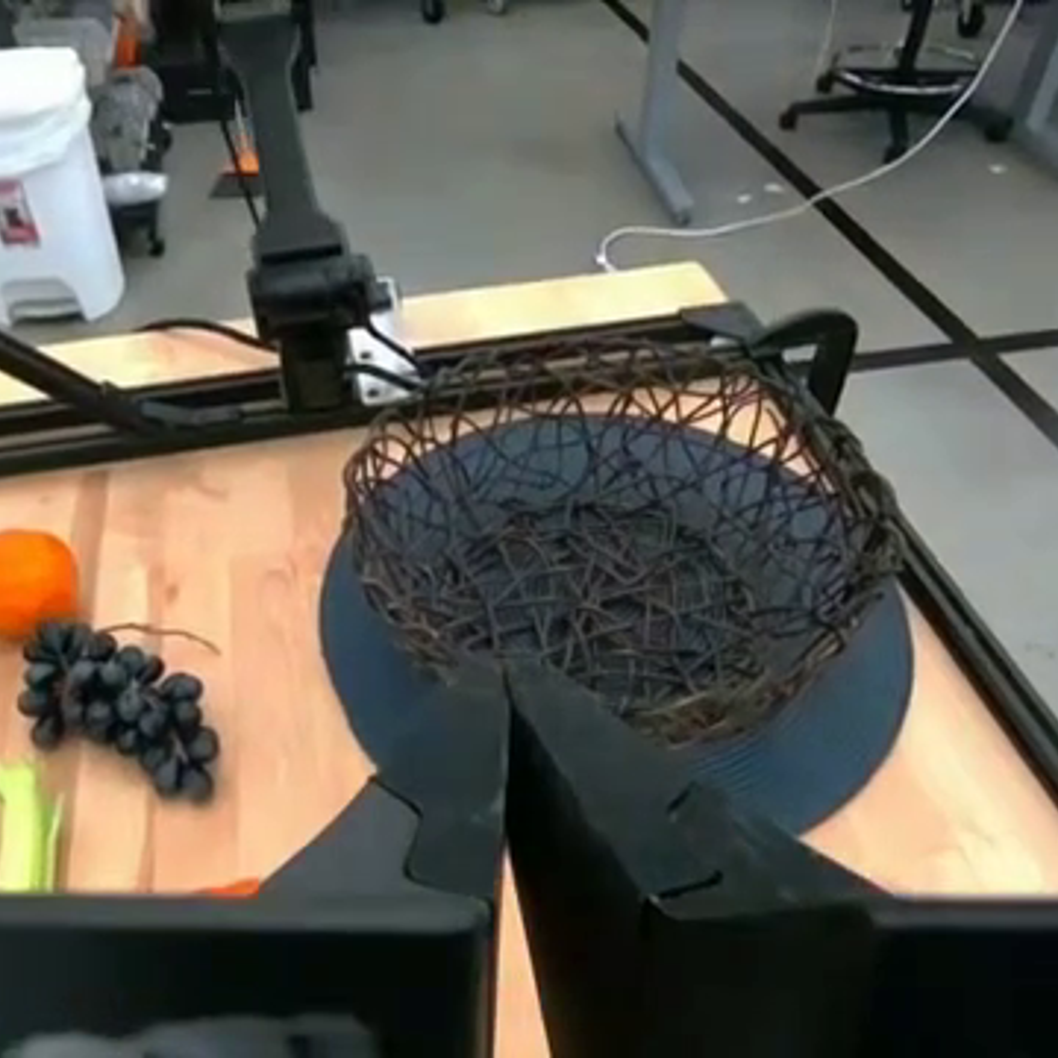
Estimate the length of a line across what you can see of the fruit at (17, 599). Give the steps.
Real size: about 6.9 cm
Opposite edges: (17, 530), (17, 639)
Apparent size = 639 - 530 = 109 px
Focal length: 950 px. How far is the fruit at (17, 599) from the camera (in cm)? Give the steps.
Distance = focal length * real size / apparent size = 950 * 6.9 / 109 = 60.1 cm
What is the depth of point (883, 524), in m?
0.51
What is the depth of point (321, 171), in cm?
292.3
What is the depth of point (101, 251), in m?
2.34
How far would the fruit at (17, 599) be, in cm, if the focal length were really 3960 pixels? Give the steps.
Distance = focal length * real size / apparent size = 3960 * 6.9 / 109 = 250.7 cm
